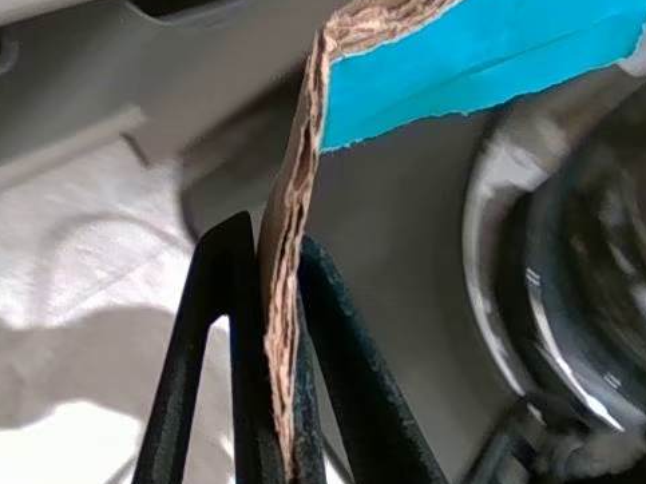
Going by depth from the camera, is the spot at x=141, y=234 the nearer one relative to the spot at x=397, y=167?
No

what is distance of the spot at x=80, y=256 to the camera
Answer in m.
0.980

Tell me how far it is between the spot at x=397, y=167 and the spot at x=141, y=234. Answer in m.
0.351

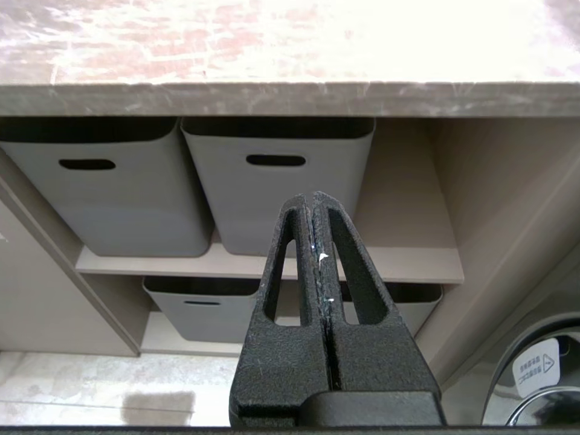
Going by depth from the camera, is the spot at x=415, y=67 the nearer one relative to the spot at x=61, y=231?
Yes

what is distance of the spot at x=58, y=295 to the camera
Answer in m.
0.786

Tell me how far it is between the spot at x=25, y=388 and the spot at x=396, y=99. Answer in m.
1.195

